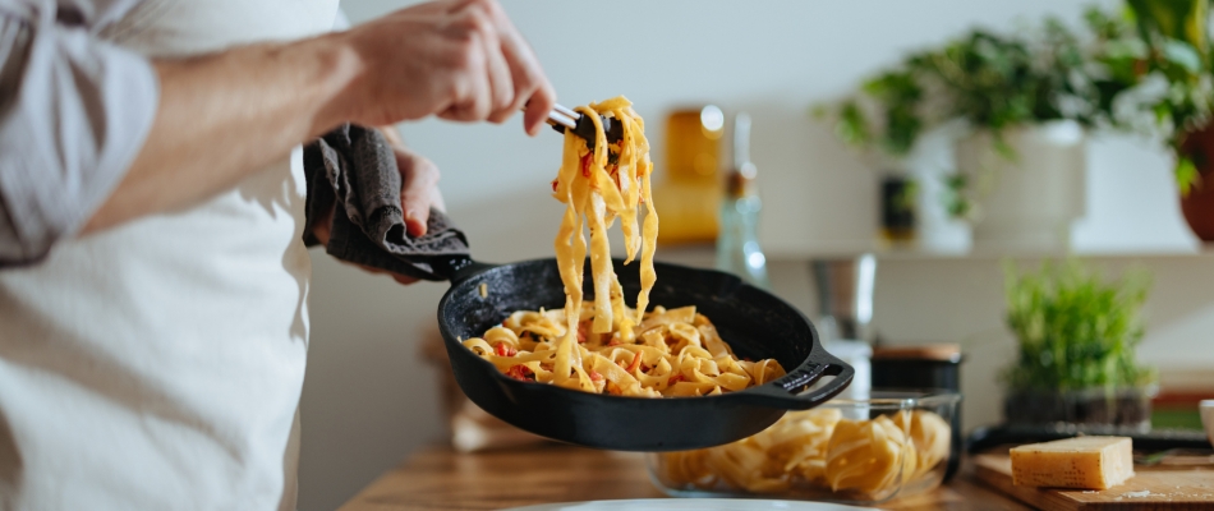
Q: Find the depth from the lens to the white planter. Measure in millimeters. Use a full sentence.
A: The camera is separated from the white planter by 1475 millimeters.
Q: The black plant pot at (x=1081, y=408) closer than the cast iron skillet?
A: no
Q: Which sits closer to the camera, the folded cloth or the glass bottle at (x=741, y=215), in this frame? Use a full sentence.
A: Of the folded cloth and the glass bottle at (x=741, y=215), the shallower in depth is the folded cloth.
